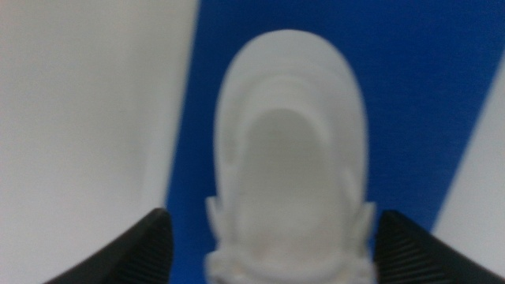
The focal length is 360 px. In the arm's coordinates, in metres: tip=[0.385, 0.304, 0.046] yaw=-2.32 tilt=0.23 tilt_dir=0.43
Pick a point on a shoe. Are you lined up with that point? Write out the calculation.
Shoe: pixel (288, 150)
Where the gripper would land: (279, 214)
Gap right in the image: about 0.001 m
Gap up in the image: about 0.024 m
Image right, in the arm's axes = (cos(yaw), sin(yaw)) = (cos(-2.32), sin(-2.32)) = (-0.681, -0.732)
Image up, in the arm's axes = (-sin(yaw), cos(yaw)) = (0.732, -0.681)
Move = gap right * image right + gap up * image up = 0.001 * (-0.681, -0.732) + 0.024 * (0.732, -0.681) = (0.017, -0.017) m
Target = tip + move = (0.385, 0.304) + (0.017, -0.017) = (0.402, 0.287) m
Distance to move = sqrt(0.017^2 + (-0.017)^2) = 0.024 m
Lined up (within 0.02 m)? 0.024 >= 0.02, so no
